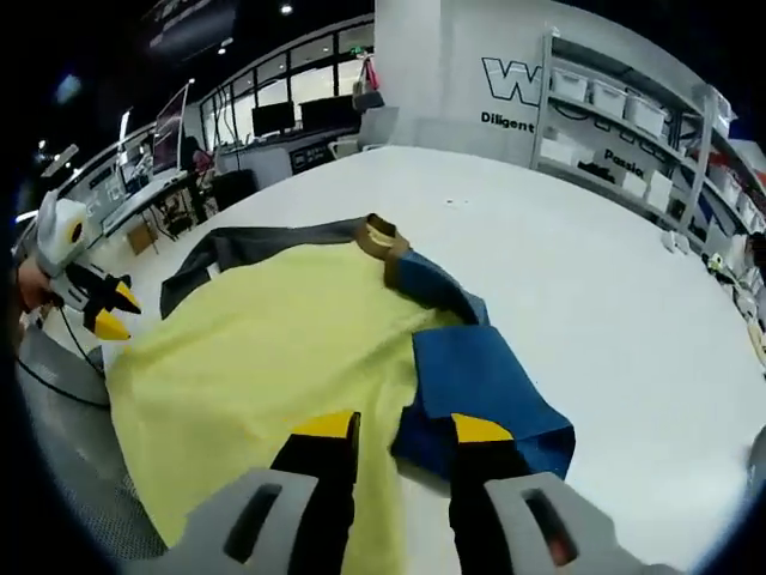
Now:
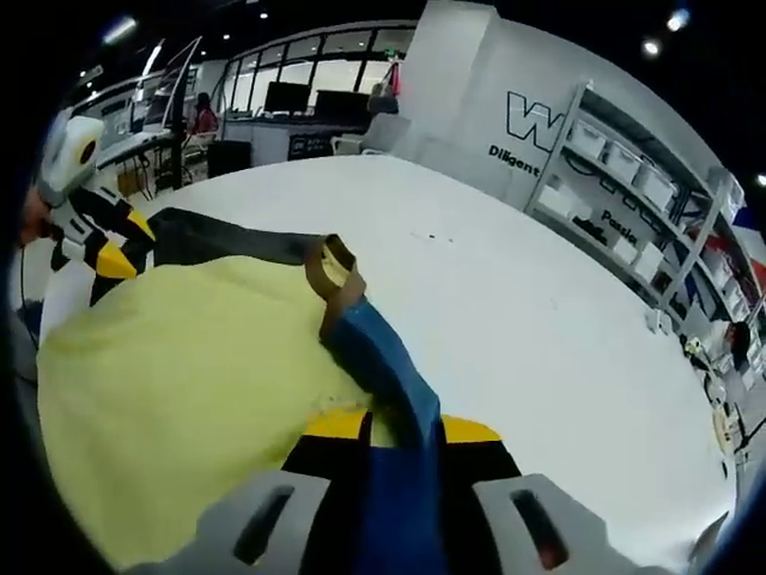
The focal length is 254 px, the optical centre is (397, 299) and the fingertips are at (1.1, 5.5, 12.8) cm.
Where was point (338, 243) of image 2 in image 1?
[377, 219]
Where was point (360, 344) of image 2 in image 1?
[418, 273]
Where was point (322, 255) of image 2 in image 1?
[367, 231]
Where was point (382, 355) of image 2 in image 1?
[440, 274]
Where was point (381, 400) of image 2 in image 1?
[445, 308]
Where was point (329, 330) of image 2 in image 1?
[391, 272]
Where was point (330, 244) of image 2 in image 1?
[371, 222]
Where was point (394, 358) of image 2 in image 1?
[445, 276]
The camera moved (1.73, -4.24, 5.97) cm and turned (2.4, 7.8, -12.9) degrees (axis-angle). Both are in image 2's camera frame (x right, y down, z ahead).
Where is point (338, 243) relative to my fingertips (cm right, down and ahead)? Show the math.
In image 1: (377, 219)
Lens distortion: too large to triangulate
Estimated depth ~ 26.6 cm
Right of the camera ~ -6.5 cm
Down from the camera ~ -6.1 cm
From the fingertips = (right, down, depth) - fingertips = (-6.5, -6.1, 26.6) - (1.1, 5.5, 12.8) = (-7.6, -11.6, 13.8) cm
Between the fingers? no
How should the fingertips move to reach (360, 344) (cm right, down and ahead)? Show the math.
In image 1: (418, 273)
Lens distortion: small
Without the rotation = (418, 273) rotated by (-2.4, -7.8, 12.9) degrees = (388, 285)
Disparity in y = 285 - 344 = -59 px
Pixels from centre = 285 - 299 = -14 px
Depth = (focal length * move down - pixels from centre * move ahead) / disparity = (254 * (-4.24) - (-14) * 5.97) / (-59) = (-1076.96 - (-83.58)) / (-59) = -993.38 / (-59) = 16.8 cm
Right of the camera = (x - centre x) * depth / focal length = (360 - 397) * 16.8 / 254 = -2.4 cm
Down from the camera = (y - centre y) * depth / focal length = (344 - 299) * 16.8 / 254 = 3.0 cm
From the fingertips = (right, down, depth) - fingertips = (-2.4, 3.0, 16.8) - (1.1, 5.5, 12.8) = (-3.5, -2.5, 4.0) cm
Between the fingers? no
